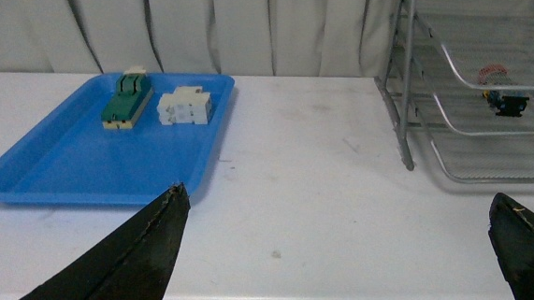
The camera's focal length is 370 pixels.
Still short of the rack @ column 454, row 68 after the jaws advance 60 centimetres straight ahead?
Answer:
No.
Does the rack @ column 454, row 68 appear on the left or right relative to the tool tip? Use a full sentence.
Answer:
To center on the rack @ column 454, row 68, the arm must translate right.
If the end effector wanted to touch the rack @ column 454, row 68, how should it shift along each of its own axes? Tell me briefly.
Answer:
It's 15.2 centimetres right, 8.5 centimetres down and 27.8 centimetres forward.
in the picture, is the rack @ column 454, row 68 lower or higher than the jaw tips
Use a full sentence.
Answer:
In the picture, the rack @ column 454, row 68 appears higher than the jaw tips.
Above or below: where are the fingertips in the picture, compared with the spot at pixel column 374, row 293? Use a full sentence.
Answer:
The fingertips appear above the spot at pixel column 374, row 293 in the picture.
